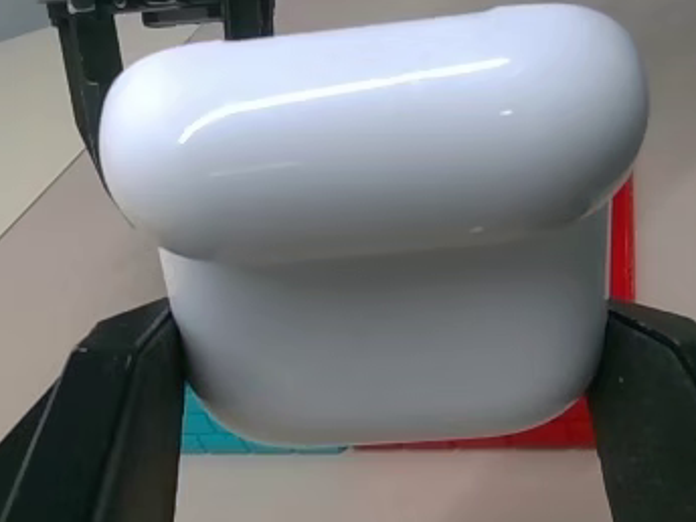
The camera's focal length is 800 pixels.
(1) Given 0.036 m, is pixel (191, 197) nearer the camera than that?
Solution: no
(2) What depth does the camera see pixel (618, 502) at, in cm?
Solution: Approximately 8.7 cm.
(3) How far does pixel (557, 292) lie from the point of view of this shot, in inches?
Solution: About 3.3 in.
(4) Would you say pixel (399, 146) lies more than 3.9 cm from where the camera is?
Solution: yes
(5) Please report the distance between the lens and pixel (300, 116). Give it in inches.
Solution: I'd say 2.8 in.
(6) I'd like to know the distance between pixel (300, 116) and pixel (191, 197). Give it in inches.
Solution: Looks like 0.5 in.
